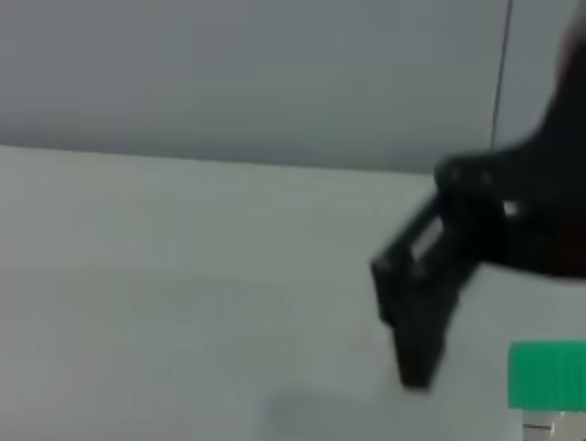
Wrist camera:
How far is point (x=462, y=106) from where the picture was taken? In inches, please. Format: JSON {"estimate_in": 30.7}
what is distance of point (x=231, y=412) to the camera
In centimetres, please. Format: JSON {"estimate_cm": 51.3}
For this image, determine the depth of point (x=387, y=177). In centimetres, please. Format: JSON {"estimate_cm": 77.1}
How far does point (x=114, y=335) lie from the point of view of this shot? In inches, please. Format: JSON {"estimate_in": 22.4}
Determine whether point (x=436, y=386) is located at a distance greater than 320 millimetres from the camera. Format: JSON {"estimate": true}
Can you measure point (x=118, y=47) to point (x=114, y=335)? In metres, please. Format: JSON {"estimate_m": 0.266}
